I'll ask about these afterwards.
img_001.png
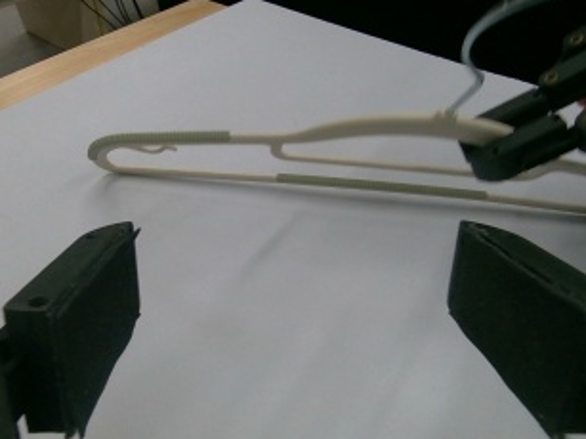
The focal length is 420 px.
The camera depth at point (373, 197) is 31.5 cm.
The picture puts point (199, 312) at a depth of 23.6 cm.
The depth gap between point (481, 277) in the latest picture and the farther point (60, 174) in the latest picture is 20.9 cm.
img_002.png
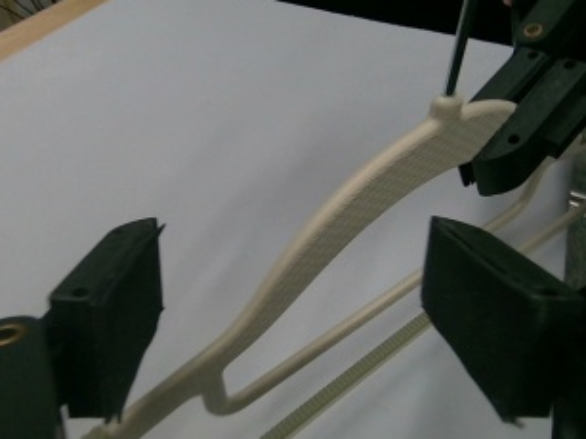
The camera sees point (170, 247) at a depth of 25.0 cm.
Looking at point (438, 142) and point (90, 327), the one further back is point (438, 142).
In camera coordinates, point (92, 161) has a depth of 29.4 cm.
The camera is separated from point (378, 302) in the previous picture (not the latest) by 25.3 cm.
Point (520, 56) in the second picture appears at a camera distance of 15.0 cm.
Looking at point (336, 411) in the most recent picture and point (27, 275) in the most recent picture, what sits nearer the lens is point (336, 411) in the most recent picture.
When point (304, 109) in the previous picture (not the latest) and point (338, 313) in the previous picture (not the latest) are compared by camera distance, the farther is point (304, 109) in the previous picture (not the latest).
